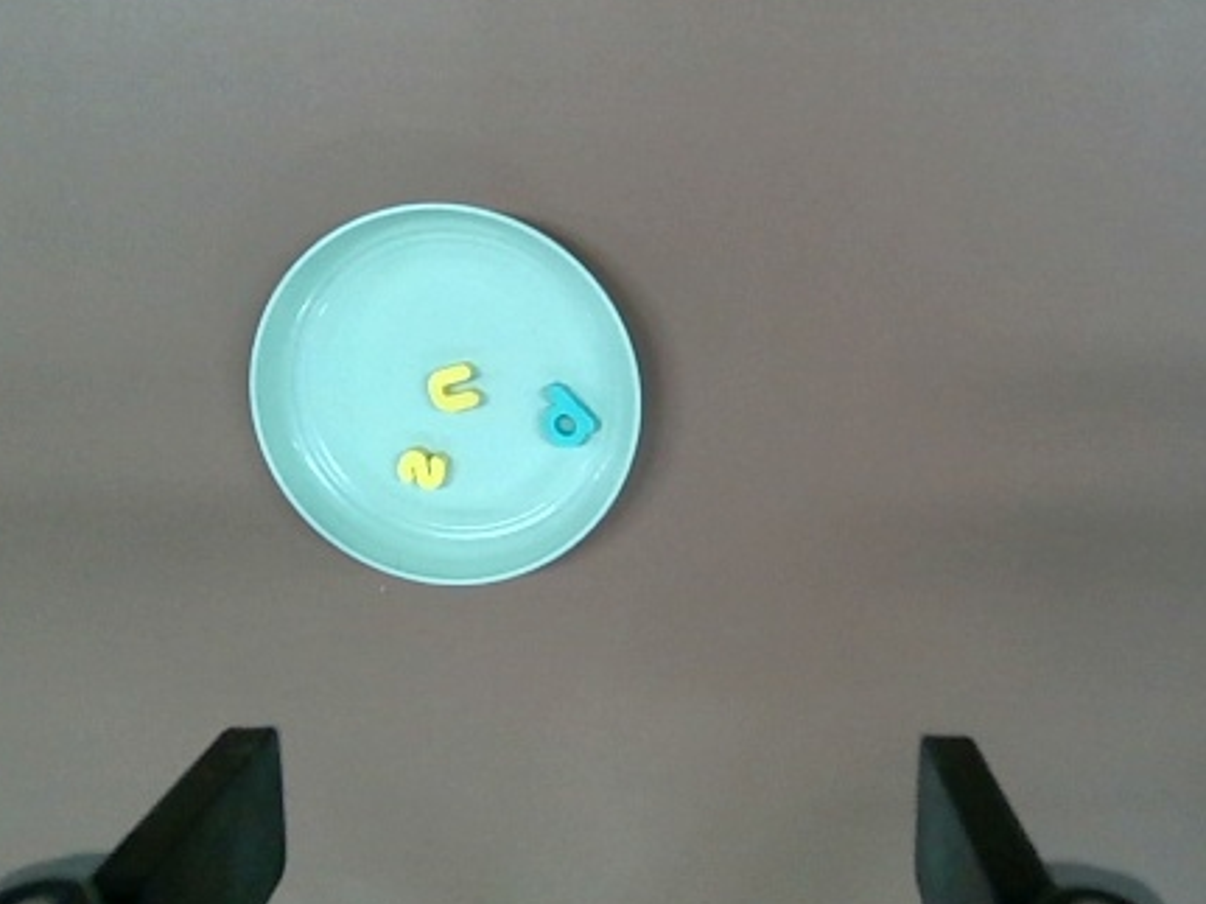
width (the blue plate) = 20 cm
